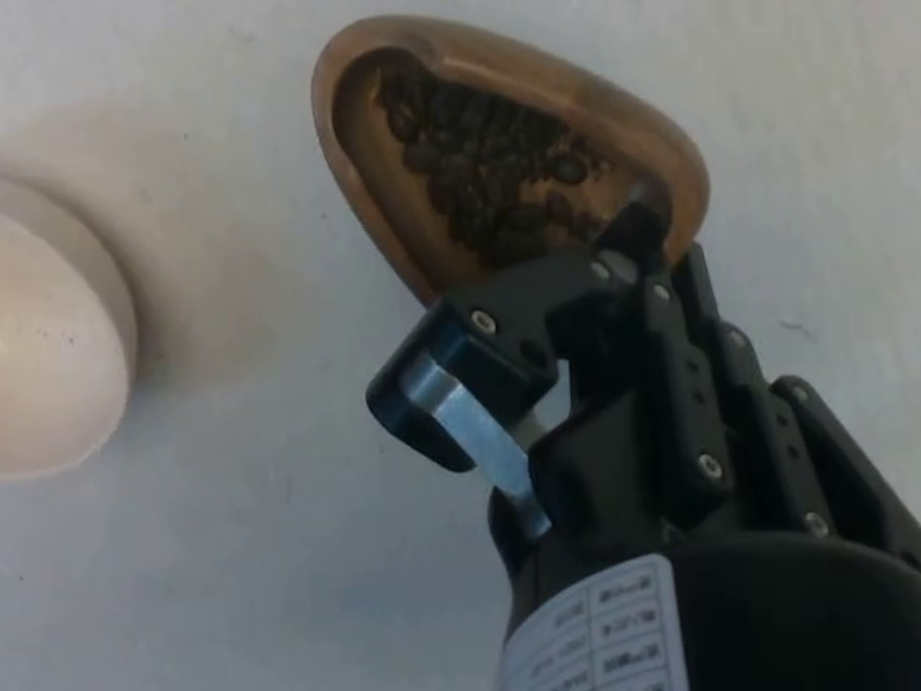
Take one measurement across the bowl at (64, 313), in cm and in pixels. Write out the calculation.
Physical span ≈ 9.6 cm
Edge pixels: (65, 212), (65, 466)
Span in pixels = 466 - 212 = 254 px
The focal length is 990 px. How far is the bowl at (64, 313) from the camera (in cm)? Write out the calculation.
Depth = focal length * physical span / span in pixels = 990 * 9.6 / 254 = 37.4 cm
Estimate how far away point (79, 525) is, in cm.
46.3
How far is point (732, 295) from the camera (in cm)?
38.0
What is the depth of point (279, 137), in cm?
34.9
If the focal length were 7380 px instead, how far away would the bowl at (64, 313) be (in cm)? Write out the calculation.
Depth = focal length * physical span / span in pixels = 7380 * 9.6 / 254 = 278.9 cm
